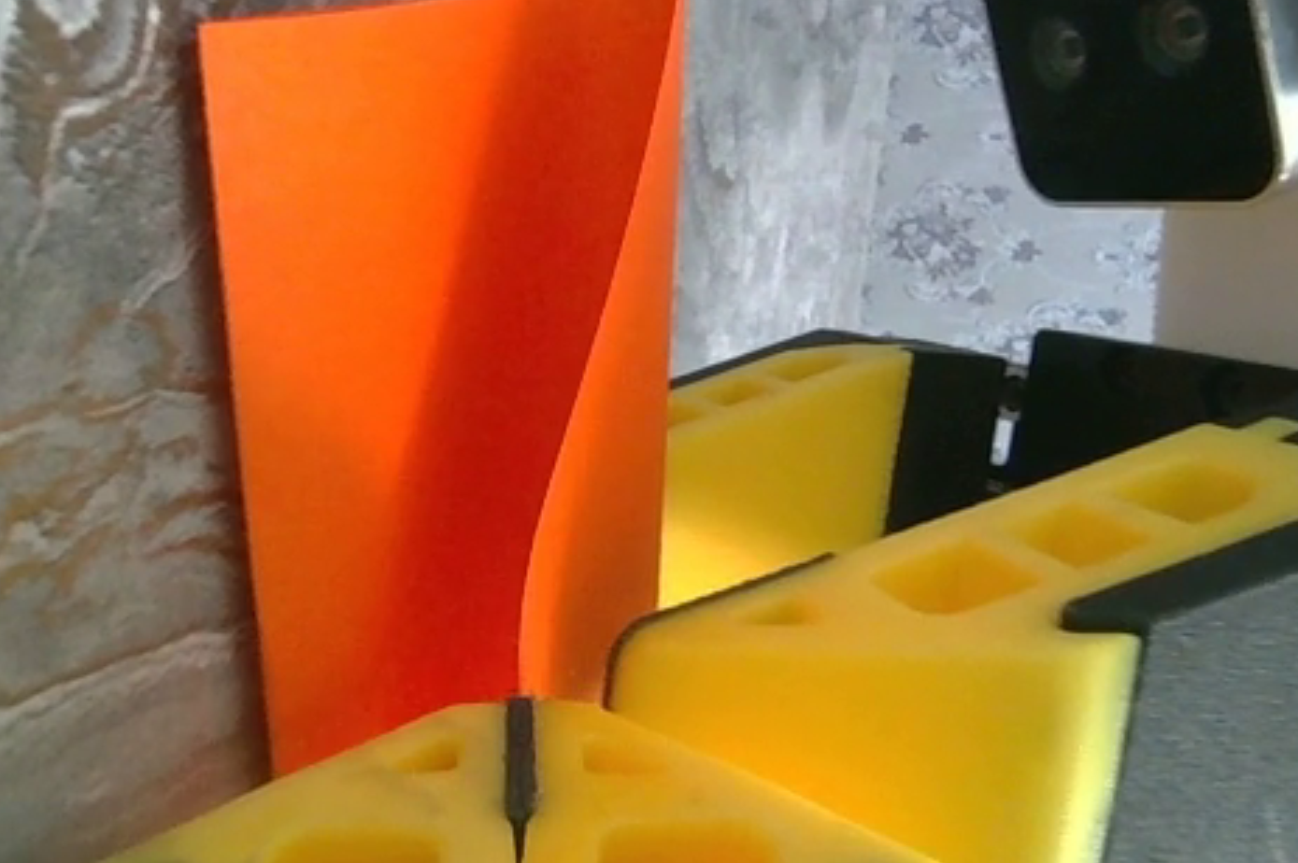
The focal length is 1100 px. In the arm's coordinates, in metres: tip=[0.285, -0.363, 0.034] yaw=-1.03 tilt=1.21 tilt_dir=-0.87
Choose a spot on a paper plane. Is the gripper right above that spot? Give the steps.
Paper plane: at (405, 354)
Going straight down, the gripper lands at: (517, 768)
Error right in the image ≈ 0.006 m (as if seen from straight overhead; perspective puts the point's pixel left of the landing spot)
Error up in the image ≈ 0.034 m
Image right, in the arm's axes = (cos(yaw), sin(yaw)) = (cos(-1.03), sin(-1.03)) = (0.515, -0.857)
Image up, in the arm's axes = (-sin(yaw), cos(yaw)) = (0.857, 0.515)
Move = error right * image right + error up * image up = 0.006 * (0.515, -0.857) + 0.034 * (0.857, 0.515) = (0.032, 0.012) m
Target = tip + move = (0.285, -0.363) + (0.032, 0.012) = (0.317, -0.351) m
Distance to move = sqrt(0.032^2 + 0.012^2) = 0.034 m
Lined up (within 0.02 m)? 0.034 >= 0.02, so no
